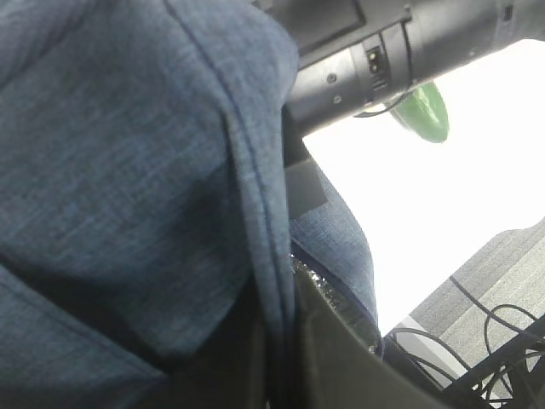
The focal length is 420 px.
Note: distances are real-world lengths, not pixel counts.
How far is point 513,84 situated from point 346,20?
347 mm

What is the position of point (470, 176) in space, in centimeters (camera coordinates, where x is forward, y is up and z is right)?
(40.2, 1.4, 18.9)

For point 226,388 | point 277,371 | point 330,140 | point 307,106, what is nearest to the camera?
point 226,388

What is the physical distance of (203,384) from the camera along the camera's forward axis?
68 millimetres

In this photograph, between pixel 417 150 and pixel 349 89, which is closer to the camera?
pixel 349 89

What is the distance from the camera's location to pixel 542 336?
53.5cm

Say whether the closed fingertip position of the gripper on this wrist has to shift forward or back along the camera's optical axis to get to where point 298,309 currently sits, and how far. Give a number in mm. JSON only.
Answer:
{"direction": "back", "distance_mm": 26}

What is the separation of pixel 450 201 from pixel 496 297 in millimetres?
1368

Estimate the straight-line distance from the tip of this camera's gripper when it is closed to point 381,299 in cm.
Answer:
27.4

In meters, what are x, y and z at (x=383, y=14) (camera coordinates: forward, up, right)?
(0.149, 0.062, 0.039)

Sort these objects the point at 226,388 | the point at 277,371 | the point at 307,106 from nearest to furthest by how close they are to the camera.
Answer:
1. the point at 226,388
2. the point at 277,371
3. the point at 307,106

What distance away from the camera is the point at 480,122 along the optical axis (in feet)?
1.326

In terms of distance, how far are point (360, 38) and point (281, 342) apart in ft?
0.361

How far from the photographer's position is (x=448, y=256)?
39.7 cm

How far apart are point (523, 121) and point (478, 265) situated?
4.026ft

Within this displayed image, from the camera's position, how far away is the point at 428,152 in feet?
1.252

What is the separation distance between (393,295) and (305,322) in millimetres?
308

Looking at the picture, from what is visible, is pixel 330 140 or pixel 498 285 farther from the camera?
pixel 498 285

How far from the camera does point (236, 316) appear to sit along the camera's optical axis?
9.2cm

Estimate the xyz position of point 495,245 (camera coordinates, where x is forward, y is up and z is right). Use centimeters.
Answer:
(153.6, -19.9, 80.9)

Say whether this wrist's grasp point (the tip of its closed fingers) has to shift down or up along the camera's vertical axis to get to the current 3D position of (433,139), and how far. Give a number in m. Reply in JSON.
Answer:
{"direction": "up", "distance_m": 0.077}

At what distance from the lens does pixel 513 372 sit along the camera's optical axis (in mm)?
541

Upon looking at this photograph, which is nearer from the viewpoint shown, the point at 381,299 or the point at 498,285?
the point at 381,299

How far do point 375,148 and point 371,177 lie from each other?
25mm

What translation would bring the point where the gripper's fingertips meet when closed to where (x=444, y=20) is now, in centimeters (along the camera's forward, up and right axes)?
(3.1, 9.3, 6.0)

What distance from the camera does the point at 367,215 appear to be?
0.359m

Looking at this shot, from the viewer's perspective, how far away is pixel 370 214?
1.184ft
